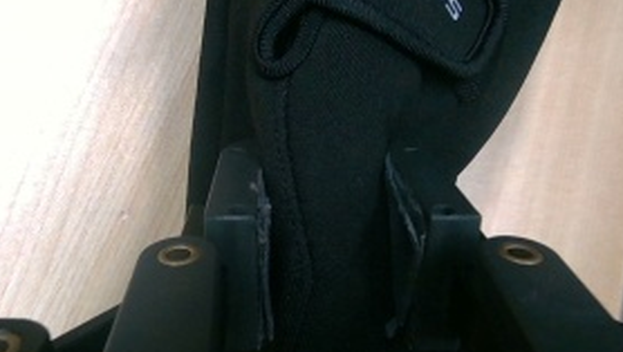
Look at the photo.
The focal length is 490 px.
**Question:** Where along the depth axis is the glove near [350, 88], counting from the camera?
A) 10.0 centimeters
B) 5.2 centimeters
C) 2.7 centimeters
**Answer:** A)

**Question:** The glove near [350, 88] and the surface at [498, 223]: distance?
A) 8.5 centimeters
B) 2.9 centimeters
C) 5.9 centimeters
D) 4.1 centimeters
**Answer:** A)

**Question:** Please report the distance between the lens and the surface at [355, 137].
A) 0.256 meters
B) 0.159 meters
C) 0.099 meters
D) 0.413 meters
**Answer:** C)

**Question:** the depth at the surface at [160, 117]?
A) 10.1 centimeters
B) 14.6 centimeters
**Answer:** B)

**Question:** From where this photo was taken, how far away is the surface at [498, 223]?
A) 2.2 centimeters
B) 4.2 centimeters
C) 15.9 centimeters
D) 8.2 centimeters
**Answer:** C)

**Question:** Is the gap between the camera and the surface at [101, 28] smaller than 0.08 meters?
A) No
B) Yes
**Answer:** A)

